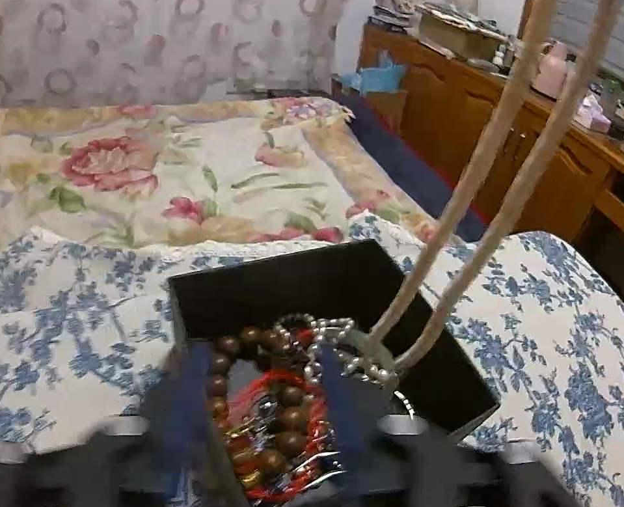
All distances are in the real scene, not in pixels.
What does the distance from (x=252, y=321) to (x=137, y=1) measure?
1.832m

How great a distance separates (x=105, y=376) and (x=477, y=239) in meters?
0.859

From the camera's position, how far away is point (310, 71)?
200.2 centimetres

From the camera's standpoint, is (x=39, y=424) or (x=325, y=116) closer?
(x=39, y=424)

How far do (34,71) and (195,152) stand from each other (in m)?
1.196

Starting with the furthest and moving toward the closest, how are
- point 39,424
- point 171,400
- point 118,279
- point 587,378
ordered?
point 118,279
point 587,378
point 39,424
point 171,400

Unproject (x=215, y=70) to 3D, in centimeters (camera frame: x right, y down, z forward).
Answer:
(-46.8, -92.1, 182.2)

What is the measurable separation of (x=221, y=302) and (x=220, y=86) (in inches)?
76.43

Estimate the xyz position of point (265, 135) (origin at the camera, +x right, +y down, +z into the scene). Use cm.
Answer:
(-13.0, -33.8, 111.2)

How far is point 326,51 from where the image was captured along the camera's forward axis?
1.955m

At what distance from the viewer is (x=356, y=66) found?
2.140 metres

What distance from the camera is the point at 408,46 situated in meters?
1.722

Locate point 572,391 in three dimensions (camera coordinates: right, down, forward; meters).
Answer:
(0.204, 0.105, 0.249)

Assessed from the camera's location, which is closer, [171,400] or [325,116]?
[171,400]

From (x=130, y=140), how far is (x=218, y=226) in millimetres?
468

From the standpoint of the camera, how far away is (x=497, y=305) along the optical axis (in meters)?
0.307

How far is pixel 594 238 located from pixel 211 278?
145.7cm

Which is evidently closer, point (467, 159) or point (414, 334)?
point (414, 334)

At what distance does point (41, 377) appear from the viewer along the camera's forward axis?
18.8 cm

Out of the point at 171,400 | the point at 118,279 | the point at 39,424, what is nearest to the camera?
the point at 171,400

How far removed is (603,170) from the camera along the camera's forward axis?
1.024 metres

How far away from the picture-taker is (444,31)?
1.516 m

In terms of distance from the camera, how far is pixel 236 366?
22.5cm
